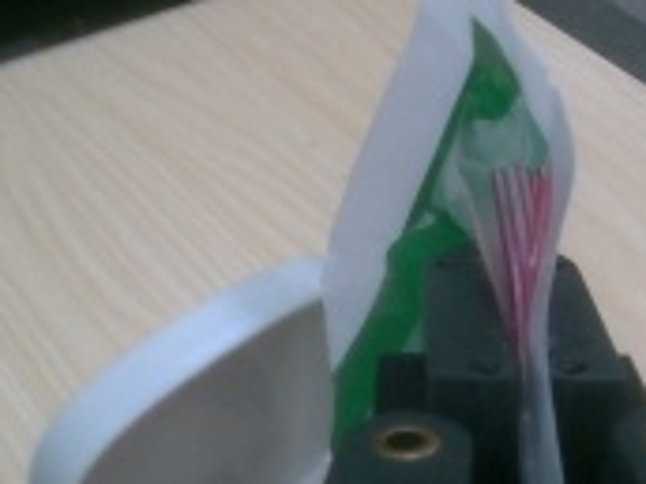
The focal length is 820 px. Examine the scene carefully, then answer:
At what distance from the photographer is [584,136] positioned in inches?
17.85

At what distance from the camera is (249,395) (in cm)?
15.2

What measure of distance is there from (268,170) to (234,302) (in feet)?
0.953

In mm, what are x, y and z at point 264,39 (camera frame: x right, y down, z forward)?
(-34, -124, 508)

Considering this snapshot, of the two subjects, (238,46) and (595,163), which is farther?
(238,46)

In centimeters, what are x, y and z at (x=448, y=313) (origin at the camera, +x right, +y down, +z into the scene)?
(1.4, 0.8, 9.0)

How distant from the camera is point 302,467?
0.193 m

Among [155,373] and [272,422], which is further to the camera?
[272,422]

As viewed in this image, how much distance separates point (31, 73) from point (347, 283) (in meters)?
0.400

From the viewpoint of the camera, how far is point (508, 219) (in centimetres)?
9.5

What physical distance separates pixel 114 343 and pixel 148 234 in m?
0.063

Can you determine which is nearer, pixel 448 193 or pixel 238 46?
pixel 448 193

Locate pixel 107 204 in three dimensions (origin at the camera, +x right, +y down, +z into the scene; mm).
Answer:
(-102, -18, 408)

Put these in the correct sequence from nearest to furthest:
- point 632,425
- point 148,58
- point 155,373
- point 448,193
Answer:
point 632,425 → point 448,193 → point 155,373 → point 148,58

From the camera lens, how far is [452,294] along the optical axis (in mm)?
95

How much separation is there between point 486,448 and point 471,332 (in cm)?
1.3

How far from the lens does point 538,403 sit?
0.077 metres

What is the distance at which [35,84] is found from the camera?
469mm

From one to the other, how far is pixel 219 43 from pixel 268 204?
14.2 centimetres

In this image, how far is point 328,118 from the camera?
45.8 cm

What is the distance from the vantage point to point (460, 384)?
0.254 ft

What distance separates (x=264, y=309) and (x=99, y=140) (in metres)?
0.327

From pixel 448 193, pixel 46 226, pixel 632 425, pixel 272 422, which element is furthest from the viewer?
pixel 46 226
